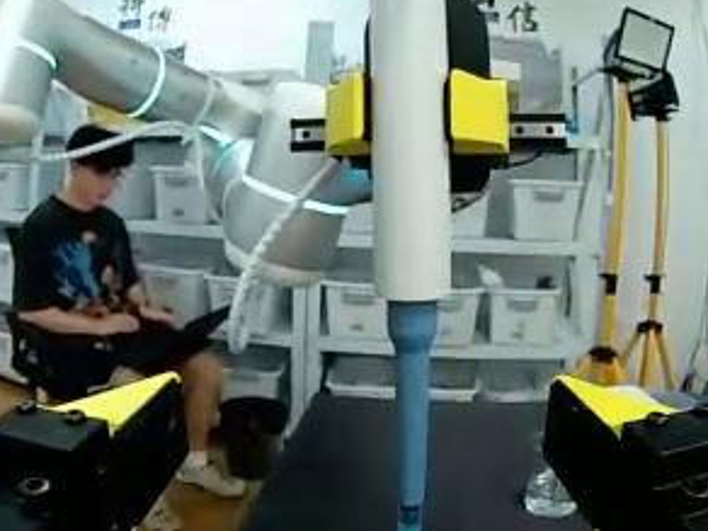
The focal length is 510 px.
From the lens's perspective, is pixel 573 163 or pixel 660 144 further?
pixel 573 163

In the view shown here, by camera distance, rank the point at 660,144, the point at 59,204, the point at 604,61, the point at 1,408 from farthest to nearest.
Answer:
the point at 1,408
the point at 660,144
the point at 604,61
the point at 59,204

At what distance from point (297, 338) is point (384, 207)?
192.3 cm

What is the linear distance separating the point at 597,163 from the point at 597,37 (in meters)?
0.792

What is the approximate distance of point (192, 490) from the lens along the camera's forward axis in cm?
174.9

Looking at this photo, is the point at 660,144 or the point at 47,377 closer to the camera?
the point at 47,377

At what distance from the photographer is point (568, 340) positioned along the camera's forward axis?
2003mm

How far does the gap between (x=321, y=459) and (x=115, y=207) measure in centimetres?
178.4

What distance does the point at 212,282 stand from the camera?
1.988 meters

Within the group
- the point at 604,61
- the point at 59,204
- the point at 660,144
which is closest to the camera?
the point at 59,204

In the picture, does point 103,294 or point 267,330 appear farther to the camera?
point 267,330

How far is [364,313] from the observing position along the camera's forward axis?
1.984 metres

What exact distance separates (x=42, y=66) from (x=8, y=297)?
229.2 cm

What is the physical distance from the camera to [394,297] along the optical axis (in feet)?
0.495

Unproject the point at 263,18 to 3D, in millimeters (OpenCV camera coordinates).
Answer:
(-488, -1282, 2428)

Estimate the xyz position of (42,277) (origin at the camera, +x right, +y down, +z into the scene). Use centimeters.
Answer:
(-96.4, 6.4, 137.9)

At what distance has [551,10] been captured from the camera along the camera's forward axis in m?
2.238

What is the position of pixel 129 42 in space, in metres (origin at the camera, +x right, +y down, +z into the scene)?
(-0.286, -0.272, 0.555)

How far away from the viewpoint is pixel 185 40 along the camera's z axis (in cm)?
248.9

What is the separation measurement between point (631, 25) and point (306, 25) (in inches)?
62.79

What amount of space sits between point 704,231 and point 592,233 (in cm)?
82.6

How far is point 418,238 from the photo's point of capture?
14.6cm

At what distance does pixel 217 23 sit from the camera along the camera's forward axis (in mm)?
2460
